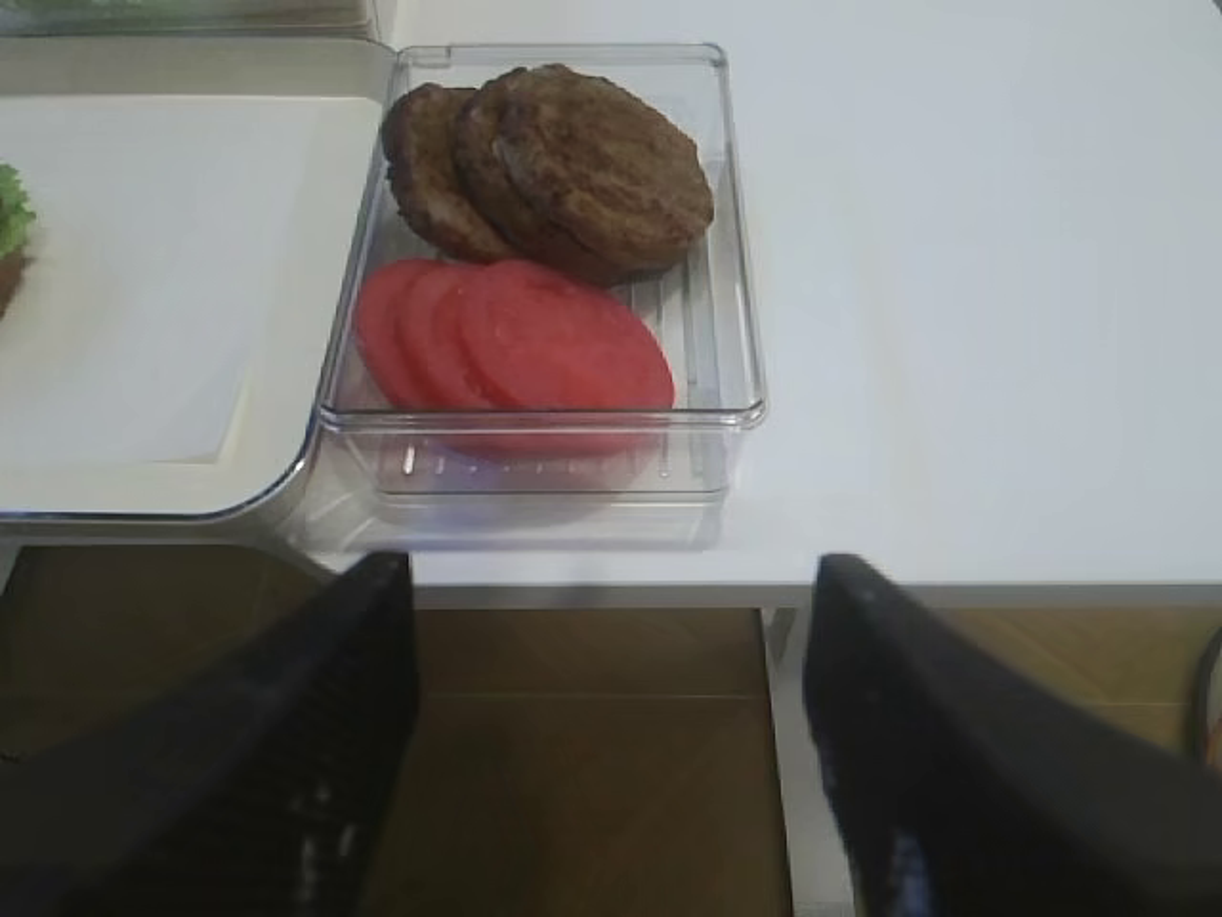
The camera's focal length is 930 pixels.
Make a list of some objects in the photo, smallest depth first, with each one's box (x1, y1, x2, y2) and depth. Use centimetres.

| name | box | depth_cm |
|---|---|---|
| red tomato slice | [397, 264, 498, 411] | 29.4 |
| clear plastic container | [319, 46, 766, 543] | 30.2 |
| red tomato slice | [355, 258, 441, 409] | 30.3 |
| red tomato slice | [451, 262, 674, 411] | 30.8 |
| brown burger patty | [453, 69, 628, 285] | 33.2 |
| brown burger patty | [380, 84, 519, 262] | 33.9 |
| brown burger patty | [496, 65, 714, 269] | 34.9 |
| green lettuce leaf | [0, 162, 34, 258] | 35.6 |
| brown burger patty | [0, 250, 25, 317] | 35.8 |
| white paper sheet | [0, 97, 319, 474] | 38.0 |
| white tray | [0, 38, 393, 523] | 39.7 |

